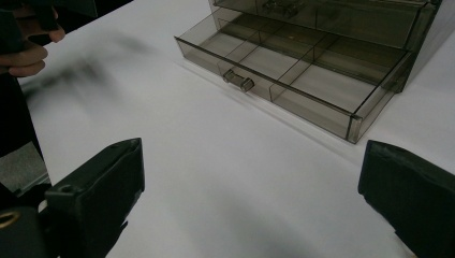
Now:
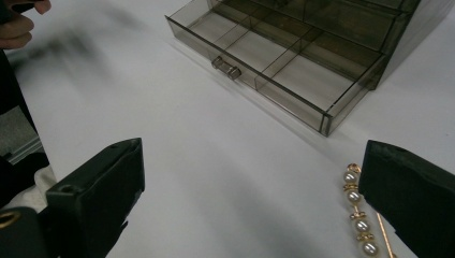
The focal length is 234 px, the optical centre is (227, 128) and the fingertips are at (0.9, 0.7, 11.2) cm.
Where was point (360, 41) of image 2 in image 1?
[380, 41]
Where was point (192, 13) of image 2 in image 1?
[201, 33]
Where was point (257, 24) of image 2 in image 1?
[266, 39]
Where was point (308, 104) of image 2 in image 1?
[332, 108]
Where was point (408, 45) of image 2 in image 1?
[433, 42]
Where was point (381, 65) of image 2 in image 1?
[406, 64]
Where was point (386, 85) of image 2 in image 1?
[413, 87]
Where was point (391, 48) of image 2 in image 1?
[417, 44]
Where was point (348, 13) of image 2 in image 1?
[364, 13]
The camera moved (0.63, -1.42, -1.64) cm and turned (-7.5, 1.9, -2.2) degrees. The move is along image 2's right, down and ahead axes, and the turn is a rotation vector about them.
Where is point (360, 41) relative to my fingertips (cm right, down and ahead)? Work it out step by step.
In image 1: (380, 41)
Lens distortion: small
With the camera's turn undone = (380, 41) rotated by (7.5, -1.9, 2.2) degrees = (381, 13)
Disparity in y = 13 − 41 = -28 px
Pixels from centre = 13 − 128 = -115 px
Depth = (focal length × move down − pixels from centre × move ahead) / disparity = (234 × (-1.42) − (-115) × (-1.64)) / (-28) = (-332.28 − 188.6) / (-28) = -520.88 / (-28) = 18.6 cm
Right of the camera ≈ 10.7 cm
Down from the camera ≈ -7.0 cm
From the fingertips = (right, down, depth) − fingertips = (10.7, -7.0, 18.6) − (0.9, 0.7, 11.2) = (9.8, -7.7, 7.4) cm
If I closed now, would that point be between the fingertips? no
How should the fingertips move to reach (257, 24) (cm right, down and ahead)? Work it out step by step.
In image 1: (266, 39)
Lens distortion: small
With the camera's turn undone = (266, 39) rotated by (7.5, -1.9, 2.2) degrees = (264, 4)
Disparity in y = 4 − 24 = -20 px
Pixels from centre = 4 − 128 = -124 px
Depth = (focal length × move down − pixels from centre × move ahead) / disparity = (234 × (-1.42) − (-124) × (-1.64)) / (-20) = (-332.28 − 203.36) / (-20) = -535.64 / (-20) = 26.8 cm
Right of the camera = (x − centre x) × depth / focal length = (257 − 227) × 26.8 / 234 = 3.4 cm
Down from the camera = (y − centre y) × depth / focal length = (24 − 128) × 26.8 / 234 = -11.9 cm
From the fingertips = (right, down, depth) − fingertips = (3.4, -11.9, 26.8) − (0.9, 0.7, 11.2) = (2.5, -12.6, 15.6) cm
If I closed now, would that point be between the fingertips? no
